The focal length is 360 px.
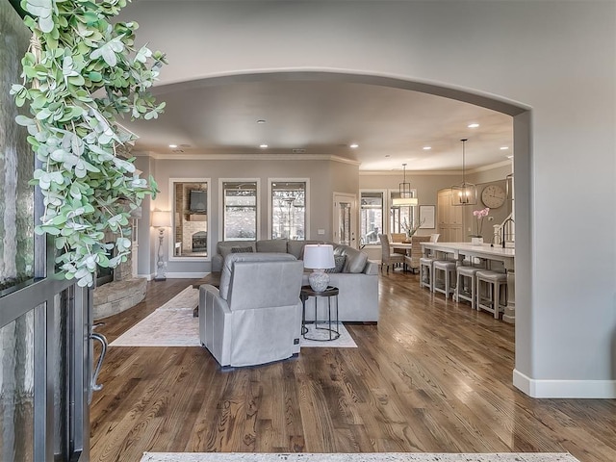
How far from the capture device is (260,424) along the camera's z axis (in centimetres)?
225

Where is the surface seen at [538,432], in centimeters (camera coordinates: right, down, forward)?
(142, 124, 219)

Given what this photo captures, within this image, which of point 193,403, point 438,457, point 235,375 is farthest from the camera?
point 235,375

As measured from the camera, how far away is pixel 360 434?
216 centimetres

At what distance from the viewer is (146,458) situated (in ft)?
6.28

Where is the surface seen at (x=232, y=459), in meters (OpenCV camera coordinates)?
(-0.41, 1.23, 1.92)

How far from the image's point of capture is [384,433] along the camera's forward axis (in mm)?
2176

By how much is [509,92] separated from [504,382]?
7.50ft

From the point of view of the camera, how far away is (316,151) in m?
8.02

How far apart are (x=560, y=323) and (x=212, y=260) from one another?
6317mm

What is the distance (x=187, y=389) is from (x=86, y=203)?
2.34 meters

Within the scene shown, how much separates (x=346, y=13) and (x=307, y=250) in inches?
85.8

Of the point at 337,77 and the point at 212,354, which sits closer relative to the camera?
the point at 337,77

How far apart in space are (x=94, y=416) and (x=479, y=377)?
2.92m

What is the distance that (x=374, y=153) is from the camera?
8.18m

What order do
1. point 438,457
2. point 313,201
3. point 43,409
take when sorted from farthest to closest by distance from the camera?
1. point 313,201
2. point 438,457
3. point 43,409

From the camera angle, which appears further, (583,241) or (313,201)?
(313,201)

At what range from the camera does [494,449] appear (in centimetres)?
203

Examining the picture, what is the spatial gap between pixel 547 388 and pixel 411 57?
8.68ft

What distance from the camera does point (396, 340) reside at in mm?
3980

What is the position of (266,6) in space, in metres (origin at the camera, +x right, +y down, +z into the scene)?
(-0.30, -1.61, 2.56)

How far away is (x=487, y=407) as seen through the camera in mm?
2502

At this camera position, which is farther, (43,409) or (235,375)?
(235,375)
